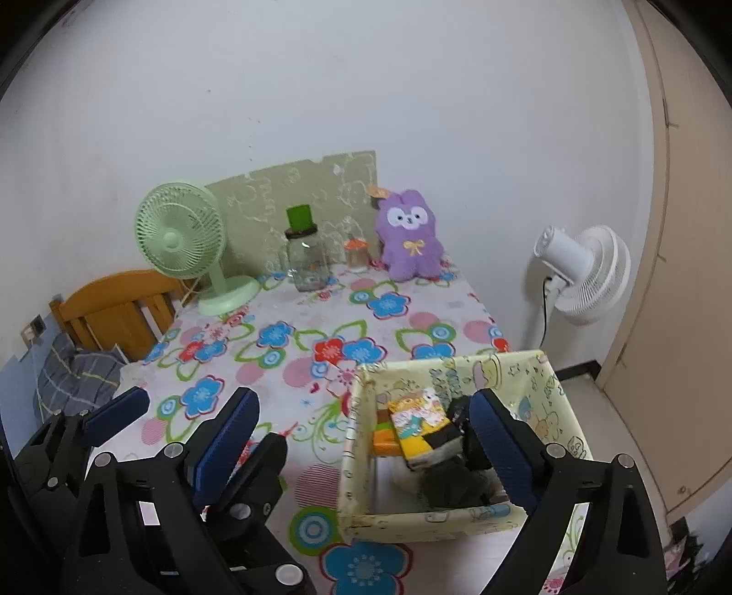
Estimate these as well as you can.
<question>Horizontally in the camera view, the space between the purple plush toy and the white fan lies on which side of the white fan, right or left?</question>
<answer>left</answer>
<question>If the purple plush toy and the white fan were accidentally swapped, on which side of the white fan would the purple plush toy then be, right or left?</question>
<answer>right</answer>
